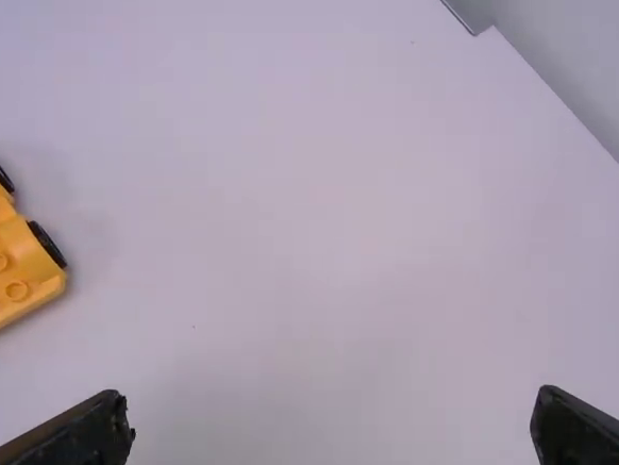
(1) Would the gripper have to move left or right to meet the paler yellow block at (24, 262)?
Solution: left
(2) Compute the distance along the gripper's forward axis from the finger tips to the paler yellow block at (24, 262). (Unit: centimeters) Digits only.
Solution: 9.4
